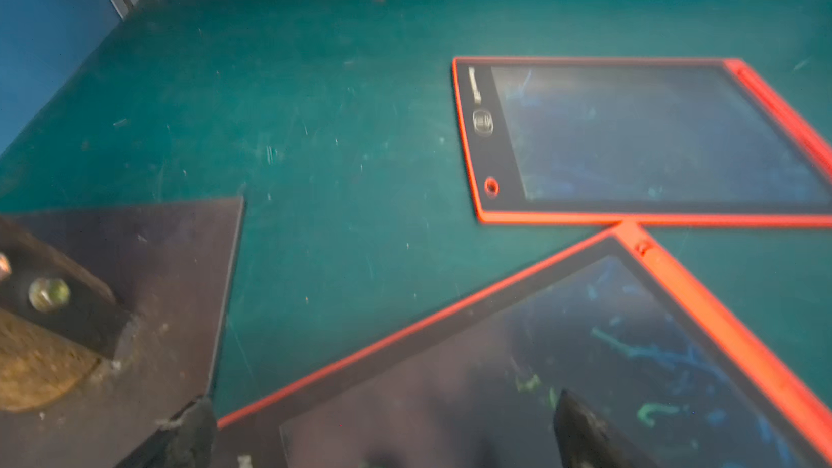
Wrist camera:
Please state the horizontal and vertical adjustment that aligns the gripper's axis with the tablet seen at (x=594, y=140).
Correction is 13.2 centimeters to the right and 2.6 centimeters up.
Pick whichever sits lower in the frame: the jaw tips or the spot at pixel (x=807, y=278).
The jaw tips are lower in the frame.
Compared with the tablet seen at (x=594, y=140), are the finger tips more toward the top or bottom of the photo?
The finger tips are closer to the bottom edge than the tablet seen at (x=594, y=140).
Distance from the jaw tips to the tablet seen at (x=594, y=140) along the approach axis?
About 14.5 centimeters.
